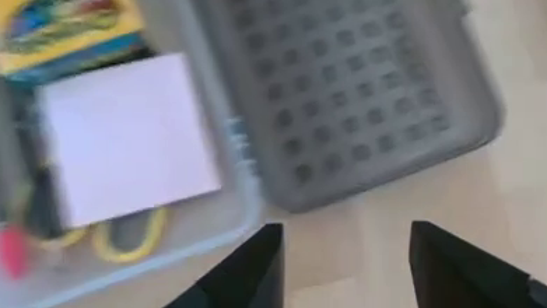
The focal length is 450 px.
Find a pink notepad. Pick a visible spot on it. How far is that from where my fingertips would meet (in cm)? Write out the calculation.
Where the fingertips would meet: pixel (350, 244), depth: about 10.9 cm
Pink notepad: pixel (130, 142), depth: about 24.0 cm
Forward = object depth - fingertip depth = 24.0 - 10.9 = 13.1 cm
Right of the fingertips: about -10.4 cm
Down from the fingertips: about -3.2 cm
Total distance = sqrt(forward^2 + right^2 + down^2) = sqrt(13.1^2 + (-10.4)^2 + (-3.2)^2) = 17.0 cm
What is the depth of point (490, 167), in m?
0.288
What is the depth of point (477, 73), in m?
0.287
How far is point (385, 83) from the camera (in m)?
0.286
